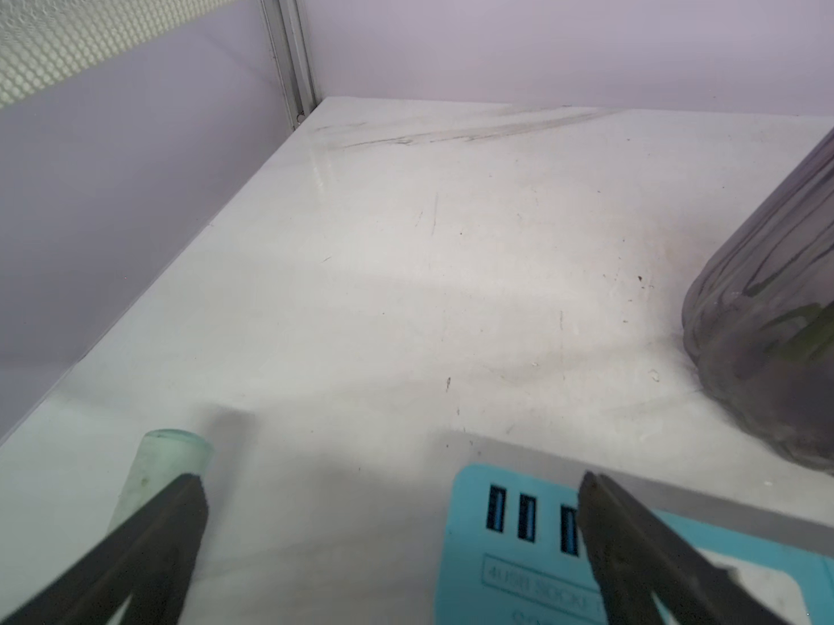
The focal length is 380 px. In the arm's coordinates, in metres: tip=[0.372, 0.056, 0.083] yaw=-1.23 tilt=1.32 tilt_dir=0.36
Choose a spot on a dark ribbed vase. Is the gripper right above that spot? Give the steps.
Dark ribbed vase: pixel (828, 327)
Going straight down, the gripper lands at: (413, 569)
Error right in the picture: about 0.140 m
Error up in the picture: about 0.044 m
Picture right, in the arm's axes = (cos(yaw), sin(yaw)) = (cos(-1.23), sin(-1.23)) = (0.334, -0.942)
Picture up, in the arm's axes = (-sin(yaw), cos(yaw)) = (0.942, 0.334)
Move = error right * picture right + error up * picture up = 0.140 * (0.334, -0.942) + 0.044 * (0.942, 0.334) = (0.088, -0.117) m
Goal = tip + move = (0.372, 0.056) + (0.088, -0.117) = (0.460, -0.061) m
Length of the move = sqrt(0.088^2 + (-0.117)^2) = 0.146 m
Lined up (within 0.02 m)? 0.146 >= 0.02, so no
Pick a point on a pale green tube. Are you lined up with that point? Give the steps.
Pale green tube: pixel (165, 462)
Going straight down, the gripper lands at: (413, 569)
Error right in the picture: about -0.085 m
Error up in the picture: about 0.024 m
Picture right, in the arm's axes = (cos(yaw), sin(yaw)) = (cos(-1.23), sin(-1.23)) = (0.334, -0.942)
Picture up, in the arm's axes = (-sin(yaw), cos(yaw)) = (0.942, 0.334)
Move = error right * picture right + error up * picture up = -0.085 * (0.334, -0.942) + 0.024 * (0.942, 0.334) = (-0.006, 0.088) m
Goal = tip + move = (0.372, 0.056) + (-0.006, 0.088) = (0.366, 0.144) m
Length of the move = sqrt((-0.006)^2 + 0.088^2) = 0.088 m
Lined up (within 0.02 m)? 0.088 >= 0.02, so no
